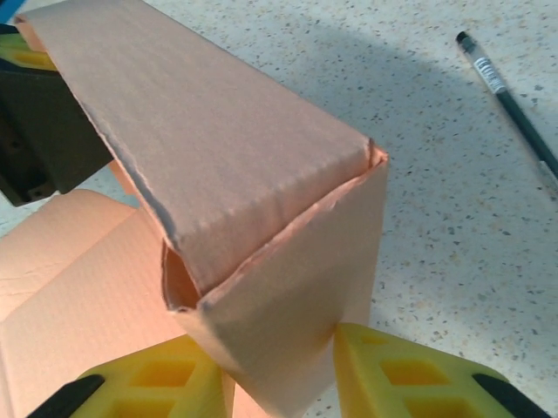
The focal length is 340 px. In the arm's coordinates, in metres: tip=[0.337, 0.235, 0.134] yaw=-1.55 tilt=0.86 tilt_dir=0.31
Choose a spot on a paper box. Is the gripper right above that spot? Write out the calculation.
Paper box: at (260, 191)
Going straight down, the gripper lands at: (285, 339)
Gap right in the image ~ 0.012 m (measured in the arm's xy plane; from this camera angle, the point appears left of the landing spot)
Gap up in the image ~ 0.021 m
Image right, in the arm's axes = (cos(yaw), sin(yaw)) = (cos(-1.55), sin(-1.55)) = (0.021, -1.000)
Image up, in the arm's axes = (-sin(yaw), cos(yaw)) = (1.000, 0.021)
Move = gap right * image right + gap up * image up = 0.012 * (0.021, -1.000) + 0.021 * (1.000, 0.021) = (0.021, -0.012) m
New position = tip + move = (0.337, 0.235) + (0.021, -0.012) = (0.358, 0.223) m
Distance to move = sqrt(0.021**2 + (-0.012)**2) = 0.024 m
Lined up (within 0.02 m)? 0.024 >= 0.02, so no
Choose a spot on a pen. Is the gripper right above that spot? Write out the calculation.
Pen: at (472, 50)
Going straight down, the gripper lands at: (285, 339)
Gap right in the image ~ 0.096 m
Gap up in the image ~ 0.181 m
Image right, in the arm's axes = (cos(yaw), sin(yaw)) = (cos(-1.55), sin(-1.55)) = (0.021, -1.000)
Image up, in the arm's axes = (-sin(yaw), cos(yaw)) = (1.000, 0.021)
Move = gap right * image right + gap up * image up = 0.096 * (0.021, -1.000) + 0.181 * (1.000, 0.021) = (0.183, -0.092) m
New position = tip + move = (0.337, 0.235) + (0.183, -0.092) = (0.520, 0.143) m
Distance to move = sqrt(0.183**2 + (-0.092)**2) = 0.205 m
Lined up (within 0.02 m)? 0.205 >= 0.02, so no
